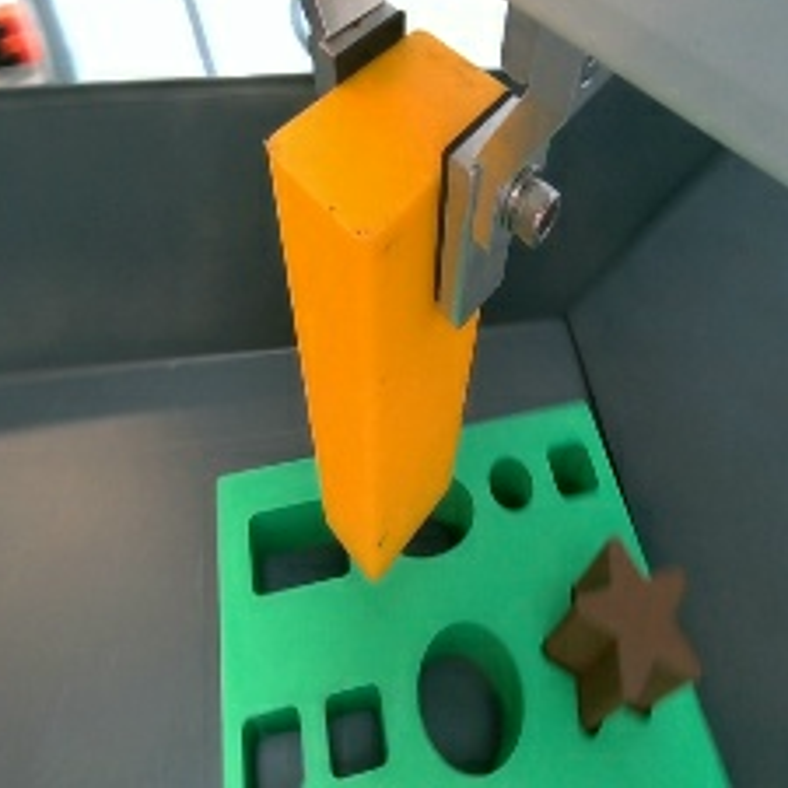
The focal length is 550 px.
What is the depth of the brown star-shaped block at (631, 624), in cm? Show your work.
True size ~ 6.1 cm
Edges: (559, 663), (677, 601)
Apparent size = sqrt((677 - 559)**2 + (663 - 601)**2) = 133 px
Depth = focal length * true size / apparent size = 550 * 6.1 / 133 = 25.2 cm
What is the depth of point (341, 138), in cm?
11.8
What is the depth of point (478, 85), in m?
0.123
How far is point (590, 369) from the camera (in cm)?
41.3
